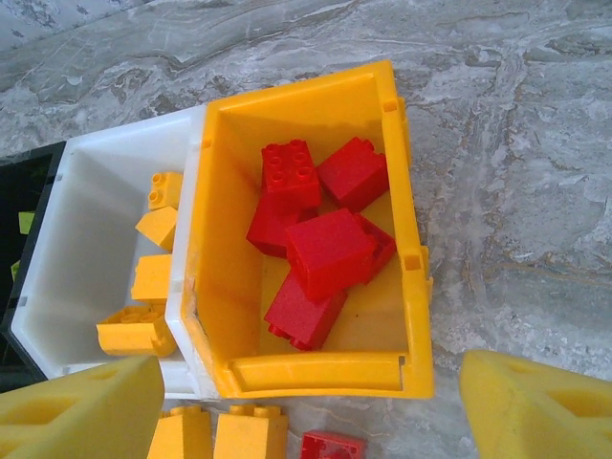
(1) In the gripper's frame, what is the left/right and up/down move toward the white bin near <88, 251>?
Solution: left: 161 mm, down: 58 mm
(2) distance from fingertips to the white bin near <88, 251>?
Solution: about 242 mm
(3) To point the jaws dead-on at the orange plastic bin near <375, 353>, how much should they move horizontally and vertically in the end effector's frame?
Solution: right: 34 mm, down: 65 mm
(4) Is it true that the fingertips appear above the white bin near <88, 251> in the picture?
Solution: no
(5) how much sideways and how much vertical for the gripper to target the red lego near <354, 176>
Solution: right: 30 mm, up: 0 mm
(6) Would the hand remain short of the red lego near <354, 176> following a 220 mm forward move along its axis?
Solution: no
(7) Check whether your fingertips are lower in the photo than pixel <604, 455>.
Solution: no
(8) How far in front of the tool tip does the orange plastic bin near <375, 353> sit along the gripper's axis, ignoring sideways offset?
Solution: about 75 mm
